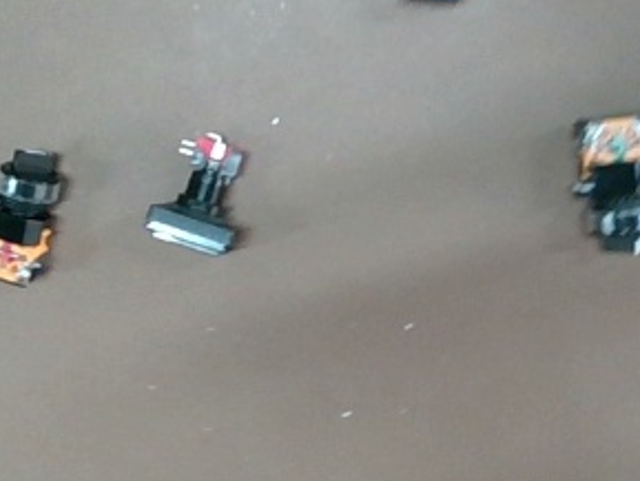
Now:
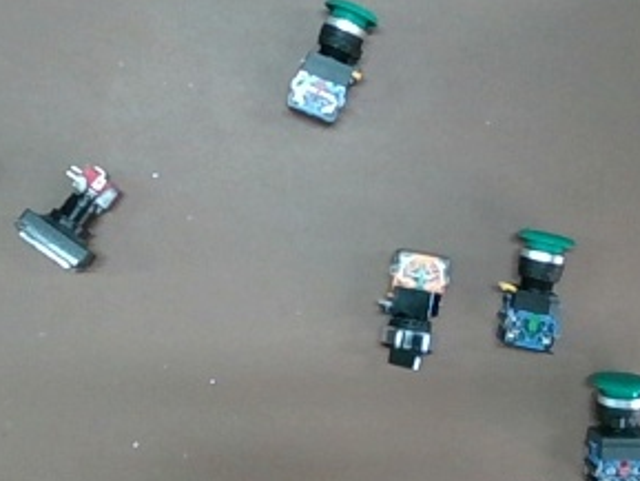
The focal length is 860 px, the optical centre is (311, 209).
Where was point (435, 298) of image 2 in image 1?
out of view
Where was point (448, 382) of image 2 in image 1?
out of view
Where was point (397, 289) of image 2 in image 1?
[593, 169]
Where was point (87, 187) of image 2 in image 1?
[206, 159]
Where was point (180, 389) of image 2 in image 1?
[376, 344]
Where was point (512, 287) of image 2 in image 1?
out of view
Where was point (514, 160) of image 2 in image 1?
out of view
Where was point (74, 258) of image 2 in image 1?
[219, 242]
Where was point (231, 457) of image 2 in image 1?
[453, 401]
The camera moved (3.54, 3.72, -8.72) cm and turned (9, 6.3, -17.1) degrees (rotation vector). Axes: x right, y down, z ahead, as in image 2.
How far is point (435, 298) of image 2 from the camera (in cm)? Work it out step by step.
Match in image 1: out of view, so can't triangulate
Depth by eye ~ 56.6 cm
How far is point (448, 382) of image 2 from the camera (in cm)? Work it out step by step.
Match in image 1: out of view, so can't triangulate
Depth by eye ~ 58.6 cm
